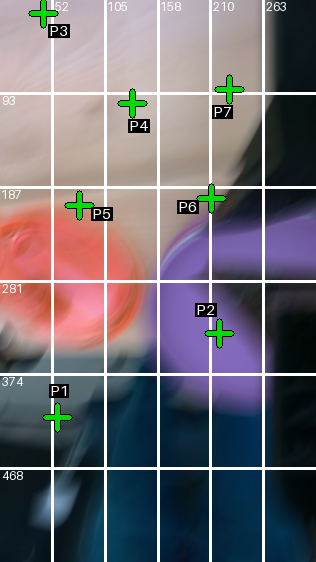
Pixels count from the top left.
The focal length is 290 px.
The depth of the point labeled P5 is 251 millimeters.
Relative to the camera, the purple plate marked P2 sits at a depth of 277 millimeters.
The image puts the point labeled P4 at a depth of 241 millimeters.
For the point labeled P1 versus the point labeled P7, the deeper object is the point labeled P1.
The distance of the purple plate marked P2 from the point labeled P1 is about 2043 millimeters.
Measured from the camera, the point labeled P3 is 215 millimeters away.
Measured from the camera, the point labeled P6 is 232 millimeters away.
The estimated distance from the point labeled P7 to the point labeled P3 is 153 millimeters.
